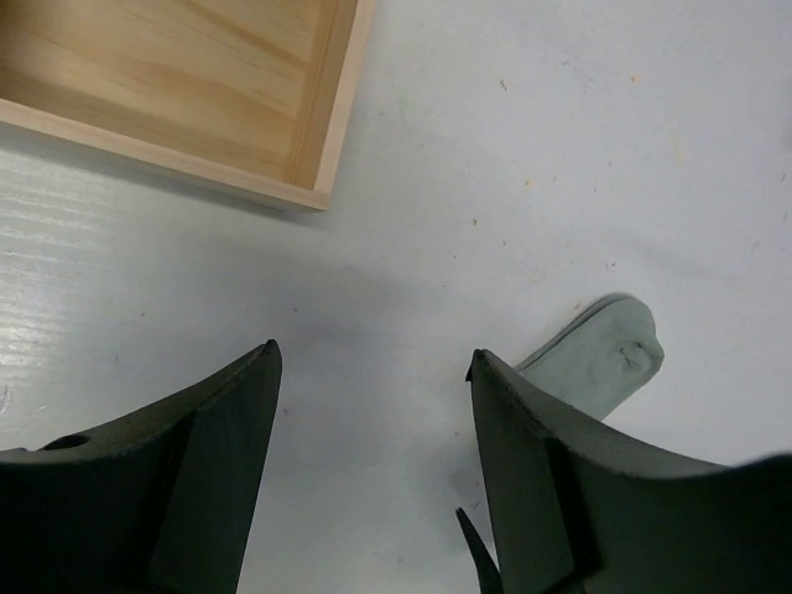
Query: If someone said the camera shows the grey sock at x=606, y=353 on the gripper's left, would you disagree or agree?
Result: disagree
Query: Suppose the wooden tray at x=227, y=95 gets nudged to the left in the picture; would it end up more centred?
Result: no
